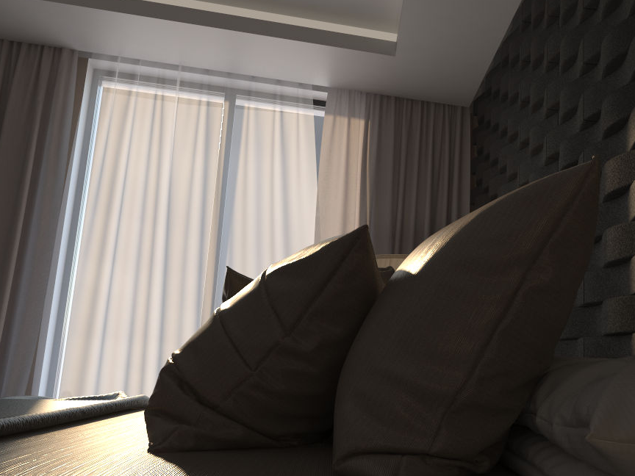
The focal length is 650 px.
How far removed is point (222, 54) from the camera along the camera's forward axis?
3869mm

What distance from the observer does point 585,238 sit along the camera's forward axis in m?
0.92

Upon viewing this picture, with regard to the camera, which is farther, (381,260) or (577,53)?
(381,260)

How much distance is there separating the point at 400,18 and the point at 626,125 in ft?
6.24

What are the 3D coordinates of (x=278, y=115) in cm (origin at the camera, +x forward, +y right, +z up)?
(418, -24, 78)

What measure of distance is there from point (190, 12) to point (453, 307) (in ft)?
10.0

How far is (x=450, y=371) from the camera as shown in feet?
2.98

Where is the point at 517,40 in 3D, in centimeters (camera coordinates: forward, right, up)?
(307, 97, 97)

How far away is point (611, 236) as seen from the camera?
1.73m

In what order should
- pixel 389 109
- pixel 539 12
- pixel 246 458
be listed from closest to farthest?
pixel 246 458 < pixel 539 12 < pixel 389 109

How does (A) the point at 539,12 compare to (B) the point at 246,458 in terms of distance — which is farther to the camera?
(A) the point at 539,12

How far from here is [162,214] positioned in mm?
3992

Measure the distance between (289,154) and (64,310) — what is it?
1.57 m

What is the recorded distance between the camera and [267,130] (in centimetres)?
408

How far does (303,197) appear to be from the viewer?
13.4 feet

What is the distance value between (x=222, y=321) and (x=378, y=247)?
284cm

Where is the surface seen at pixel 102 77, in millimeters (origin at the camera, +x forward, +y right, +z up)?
(4019, -1265, 954)

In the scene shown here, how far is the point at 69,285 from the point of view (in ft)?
12.5

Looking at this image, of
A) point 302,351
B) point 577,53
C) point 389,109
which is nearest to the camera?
point 302,351

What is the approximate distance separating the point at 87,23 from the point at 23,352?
180cm

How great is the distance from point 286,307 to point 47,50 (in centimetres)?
344

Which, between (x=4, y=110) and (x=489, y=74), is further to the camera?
(x=4, y=110)

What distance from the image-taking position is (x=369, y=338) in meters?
1.01
